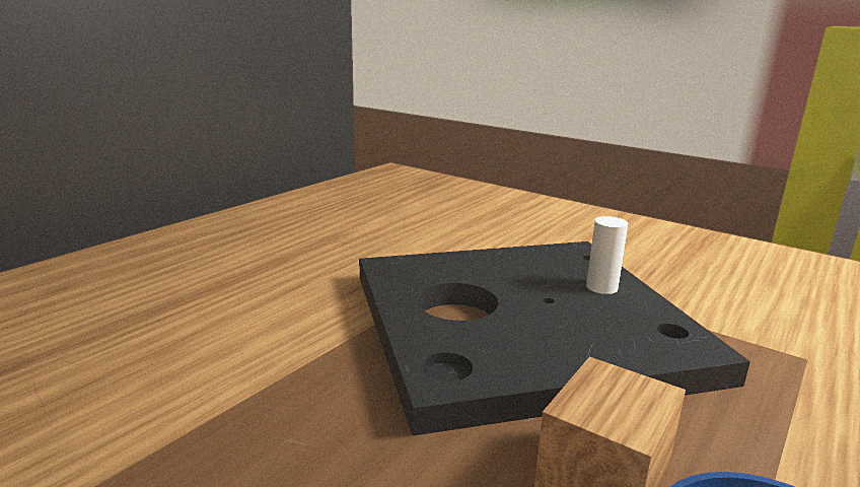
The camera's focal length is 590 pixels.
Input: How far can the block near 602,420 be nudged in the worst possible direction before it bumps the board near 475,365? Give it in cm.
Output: 1.2 cm.
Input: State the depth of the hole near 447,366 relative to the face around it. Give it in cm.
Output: 0.6 cm.
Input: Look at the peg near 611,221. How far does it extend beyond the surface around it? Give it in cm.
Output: 4.7 cm.
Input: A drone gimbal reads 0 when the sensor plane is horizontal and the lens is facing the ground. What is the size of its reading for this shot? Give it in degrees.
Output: 68°.
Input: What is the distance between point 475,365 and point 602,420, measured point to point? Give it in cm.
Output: 8.8 cm.
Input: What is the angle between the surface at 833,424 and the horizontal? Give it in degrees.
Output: 0°.
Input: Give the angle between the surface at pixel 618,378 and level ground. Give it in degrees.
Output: 0°.
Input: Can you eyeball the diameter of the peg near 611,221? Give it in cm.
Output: 2.1 cm.
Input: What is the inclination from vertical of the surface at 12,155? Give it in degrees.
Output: 0°.
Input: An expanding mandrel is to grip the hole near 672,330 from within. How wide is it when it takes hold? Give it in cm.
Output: 1.8 cm.
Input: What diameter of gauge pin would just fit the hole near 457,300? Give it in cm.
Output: 5.2 cm.
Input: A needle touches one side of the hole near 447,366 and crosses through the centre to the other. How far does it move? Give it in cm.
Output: 2.7 cm.
